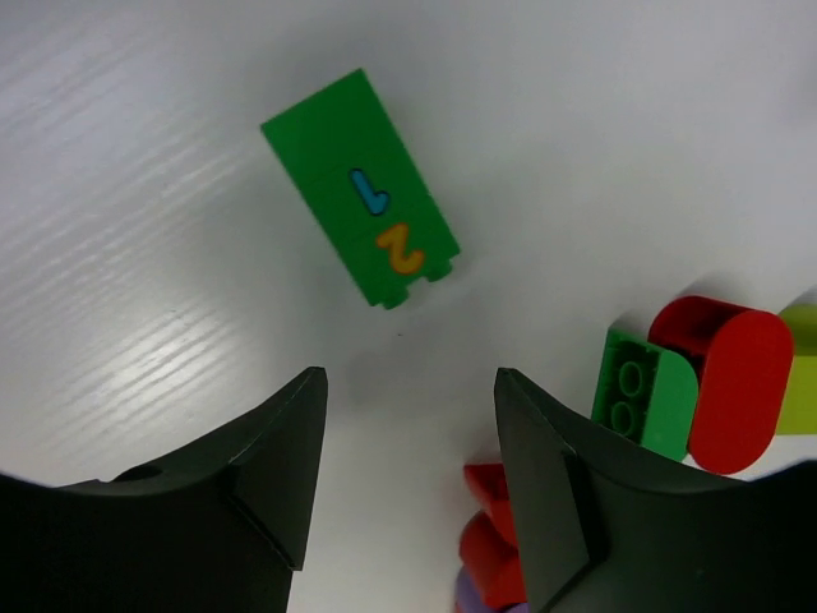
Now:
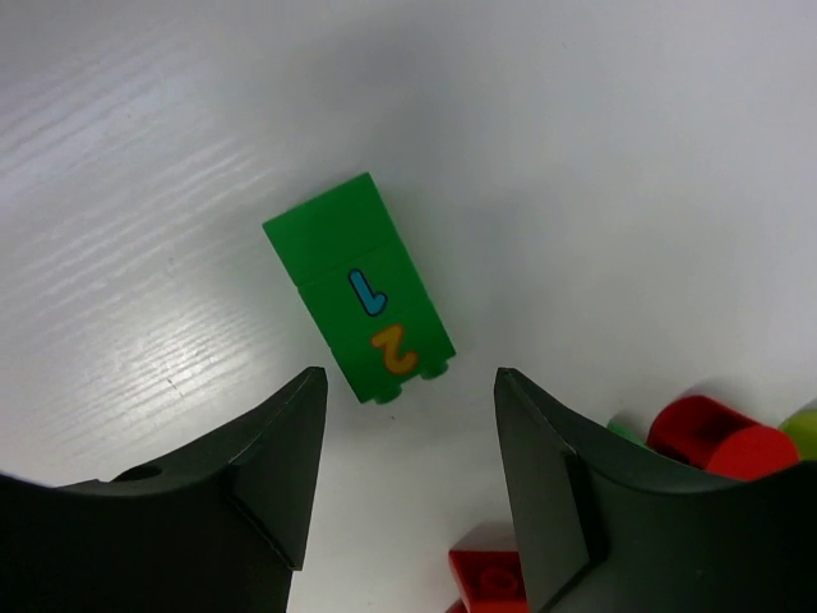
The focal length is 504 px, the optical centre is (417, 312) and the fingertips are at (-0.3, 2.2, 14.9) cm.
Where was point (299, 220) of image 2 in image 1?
[296, 117]
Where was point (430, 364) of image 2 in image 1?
[436, 265]
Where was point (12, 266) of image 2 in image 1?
out of view
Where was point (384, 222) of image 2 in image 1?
[382, 119]
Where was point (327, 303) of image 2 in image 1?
[330, 204]
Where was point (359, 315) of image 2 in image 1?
[363, 215]
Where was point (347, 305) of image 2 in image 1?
[350, 206]
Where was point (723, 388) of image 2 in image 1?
[719, 285]
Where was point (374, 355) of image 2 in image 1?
[380, 256]
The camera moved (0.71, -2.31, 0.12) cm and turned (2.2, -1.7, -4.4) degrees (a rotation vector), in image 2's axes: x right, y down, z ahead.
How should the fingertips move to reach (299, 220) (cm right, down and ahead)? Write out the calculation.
Same point in image 1: (296, 117)
Lens distortion: small
With the camera's turn undone = (296, 117) rotated by (-2.2, 1.7, 4.4) degrees = (328, 132)
Disparity in y = 132 - 220 = -88 px
Pixels from centre = 132 - 312 = -180 px
Depth = (focal length * move down - pixels from centre * move ahead) / disparity = (504 * (-2.31) - (-180) * 0.12) / (-88) = (-1164.24 - (-21.6)) / (-88) = -1142.64 / (-88) = 13.0 cm
Right of the camera = (x - centre x) * depth / focal length = (299 - 417) * 13.0 / 504 = -3.0 cm
Down from the camera = (y - centre y) * depth / focal length = (220 - 312) * 13.0 / 504 = -2.4 cm
From the fingertips = (right, down, depth) - fingertips = (-3.0, -2.4, 13.0) - (-0.3, 2.2, 14.9) = (-2.7, -4.6, -1.9) cm
If I closed now, would that point be between the fingertips? no
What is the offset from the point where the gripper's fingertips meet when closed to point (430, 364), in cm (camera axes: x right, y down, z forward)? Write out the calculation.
Same point in image 1: (436, 265)
Lens distortion: small
With the camera's turn undone = (436, 265) rotated by (-2.2, 1.7, 4.4) degrees = (454, 287)
Disparity in y = 287 - 364 = -77 px
Pixels from centre = 287 - 312 = -25 px
Depth = (focal length * move down - pixels from centre * move ahead) / disparity = (504 * (-2.31) - (-25) * 0.12) / (-77) = (-1164.24 - (-3)) / (-77) = -1161.24 / (-77) = 15.1 cm
Right of the camera = (x - centre x) * depth / focal length = (430 - 417) * 15.1 / 504 = 0.4 cm
Down from the camera = (y - centre y) * depth / focal length = (364 - 312) * 15.1 / 504 = 1.6 cm
From the fingertips = (right, down, depth) - fingertips = (0.4, 1.6, 15.1) - (-0.3, 2.2, 14.9) = (0.7, -0.6, 0.2) cm
If I closed now, would that point be between the fingertips? maybe
